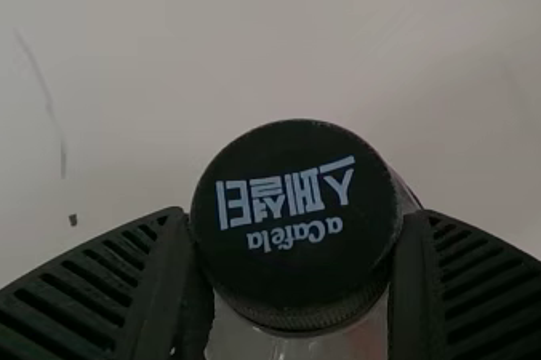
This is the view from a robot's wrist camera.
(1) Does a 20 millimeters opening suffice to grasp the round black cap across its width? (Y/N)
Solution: N.
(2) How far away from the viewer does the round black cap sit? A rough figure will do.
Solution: Around 117 millimeters.
